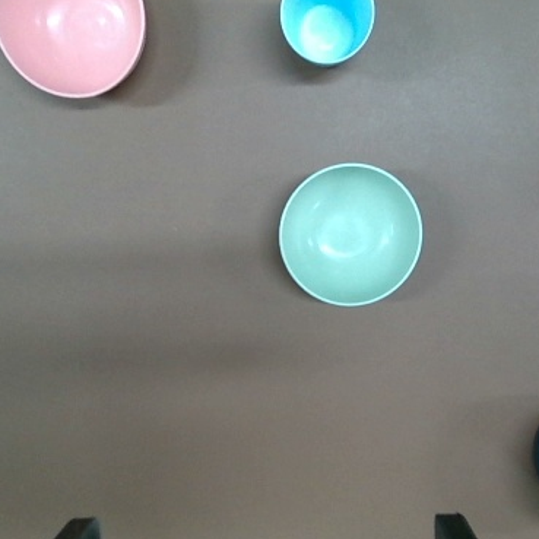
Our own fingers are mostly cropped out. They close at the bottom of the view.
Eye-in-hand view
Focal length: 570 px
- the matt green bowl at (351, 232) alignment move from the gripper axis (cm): right: 6, then up: 10
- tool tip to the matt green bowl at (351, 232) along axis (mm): 426
